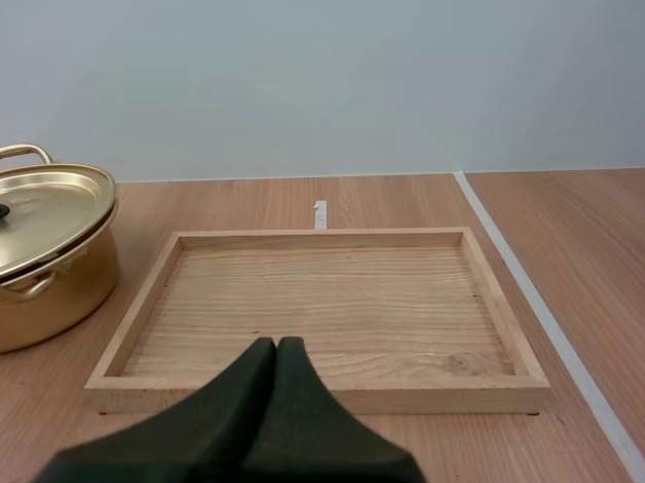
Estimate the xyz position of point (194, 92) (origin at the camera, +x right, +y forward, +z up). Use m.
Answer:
(-0.137, 0.426, 0.160)

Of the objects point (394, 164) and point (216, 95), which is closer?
point (216, 95)

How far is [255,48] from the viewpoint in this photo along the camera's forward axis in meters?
0.400

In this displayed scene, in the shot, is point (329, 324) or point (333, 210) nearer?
point (329, 324)

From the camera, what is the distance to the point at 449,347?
25.8 cm

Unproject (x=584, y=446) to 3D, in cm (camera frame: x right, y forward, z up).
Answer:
(14.1, 21.0, -11.1)

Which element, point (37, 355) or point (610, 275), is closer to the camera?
point (37, 355)

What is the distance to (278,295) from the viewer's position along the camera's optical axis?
302 mm

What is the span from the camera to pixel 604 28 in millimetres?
387

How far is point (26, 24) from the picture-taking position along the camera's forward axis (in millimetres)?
388

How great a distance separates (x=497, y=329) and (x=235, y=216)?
271 millimetres

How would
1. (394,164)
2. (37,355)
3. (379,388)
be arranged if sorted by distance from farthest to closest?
(394,164)
(37,355)
(379,388)

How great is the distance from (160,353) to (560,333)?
273mm

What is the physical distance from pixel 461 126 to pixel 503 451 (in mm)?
344

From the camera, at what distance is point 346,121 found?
1.456ft

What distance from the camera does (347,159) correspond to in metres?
0.471

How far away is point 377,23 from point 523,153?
0.742ft

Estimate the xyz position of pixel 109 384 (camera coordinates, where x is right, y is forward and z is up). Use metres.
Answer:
(-0.122, 0.225, -0.082)

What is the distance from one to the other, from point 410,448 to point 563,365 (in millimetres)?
119

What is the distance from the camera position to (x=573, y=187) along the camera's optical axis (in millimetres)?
440

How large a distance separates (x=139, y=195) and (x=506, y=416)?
42.7 centimetres

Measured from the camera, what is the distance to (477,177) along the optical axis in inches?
18.41

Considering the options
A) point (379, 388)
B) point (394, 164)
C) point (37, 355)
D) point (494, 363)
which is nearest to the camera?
point (379, 388)
